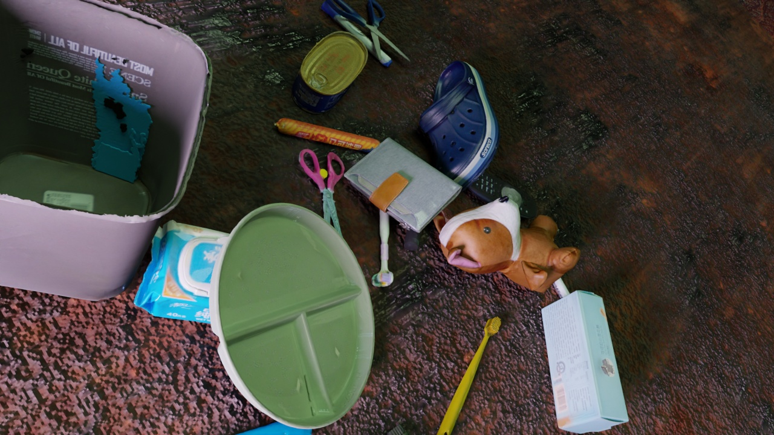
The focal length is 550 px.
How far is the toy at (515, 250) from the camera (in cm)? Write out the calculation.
Edge pixels: (434, 219), (578, 260)
True size across the view ≈ 20.4 cm
Size in pixels = √((578 - 434)² + (260 - 219)²) = 150 px
Depth = focal length × true size / size in pixels = 550 × 20.4 / 150 = 74.8 cm
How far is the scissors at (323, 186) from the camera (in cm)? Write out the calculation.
Edge pixels: (303, 149), (341, 235)
True size across the view ≈ 12.4 cm
Size in pixels = √((341 - 303)² + (235 - 149)²) = 94 px
Depth = focal length × true size / size in pixels = 550 × 12.4 / 94 = 72.6 cm
